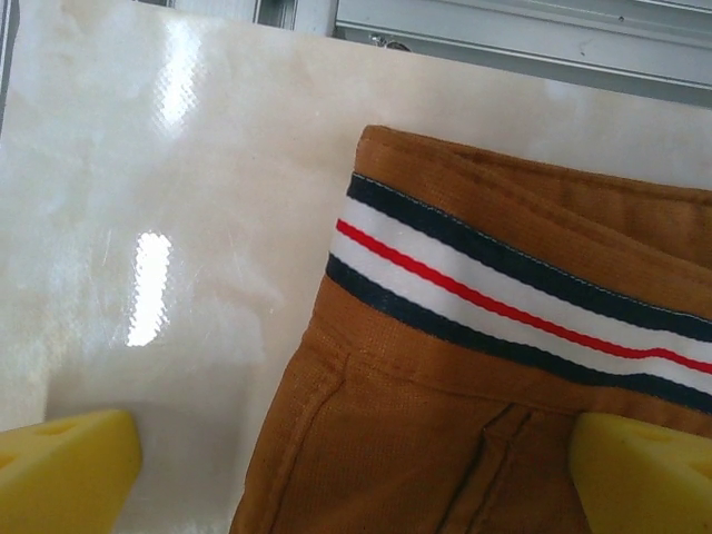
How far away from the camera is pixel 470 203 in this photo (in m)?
0.086

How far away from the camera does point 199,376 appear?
0.092m

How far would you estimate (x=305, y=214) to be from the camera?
0.303 feet

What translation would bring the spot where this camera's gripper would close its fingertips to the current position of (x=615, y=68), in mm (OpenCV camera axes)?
(68, -87, 18)

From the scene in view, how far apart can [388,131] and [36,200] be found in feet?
0.243

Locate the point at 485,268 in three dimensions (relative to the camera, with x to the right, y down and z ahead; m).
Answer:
(0.027, 0.000, 0.087)

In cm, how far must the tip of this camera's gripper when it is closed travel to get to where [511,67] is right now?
9.7

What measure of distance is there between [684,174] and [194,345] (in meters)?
0.113

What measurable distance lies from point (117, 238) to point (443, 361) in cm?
7.1

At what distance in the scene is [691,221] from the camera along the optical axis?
0.305 ft

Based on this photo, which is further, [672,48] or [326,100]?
[672,48]

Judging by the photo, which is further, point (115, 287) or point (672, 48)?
point (672, 48)

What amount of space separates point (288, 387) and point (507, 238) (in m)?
0.054

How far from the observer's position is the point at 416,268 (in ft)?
0.286

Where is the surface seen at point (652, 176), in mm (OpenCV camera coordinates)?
(67, -21, 95)

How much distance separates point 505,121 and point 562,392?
5.8 cm

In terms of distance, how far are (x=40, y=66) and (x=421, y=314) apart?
0.093 meters

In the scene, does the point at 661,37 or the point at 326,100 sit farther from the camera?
the point at 661,37

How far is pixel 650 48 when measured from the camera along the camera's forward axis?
112 mm

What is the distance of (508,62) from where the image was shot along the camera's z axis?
111mm

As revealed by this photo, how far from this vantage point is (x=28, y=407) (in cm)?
9.1

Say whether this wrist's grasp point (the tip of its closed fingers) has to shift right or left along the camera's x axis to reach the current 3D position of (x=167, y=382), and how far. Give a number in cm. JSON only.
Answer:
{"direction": "left", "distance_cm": 3.9}

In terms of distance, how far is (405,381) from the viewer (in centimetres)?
8.6

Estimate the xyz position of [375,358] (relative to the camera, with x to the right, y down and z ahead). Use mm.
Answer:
(5, 17, 87)
